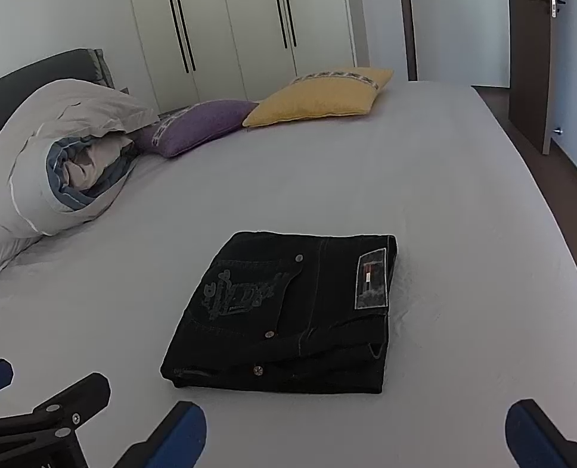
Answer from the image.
**Say how far the surface at (375,403) is from the surface at (124,183). (in millimeters) Tell me briefly.**
Approximately 1040 mm.

**Depth-wise, which is further back, the surface at (375,403) or the surface at (388,187)? Tell me briefly.**
It's the surface at (388,187).

**Need to know if the surface at (112,413) is further from the camera than the surface at (124,183).**
no

**Could you check which is nearer to the camera, the surface at (324,414) or the surface at (460,250)? Tell me briefly.**
The nearer one is the surface at (324,414).

**Give me the range from the camera to the surface at (209,106). (in millimeters) Tell me briefly.**
It's roughly 1242 mm from the lens.

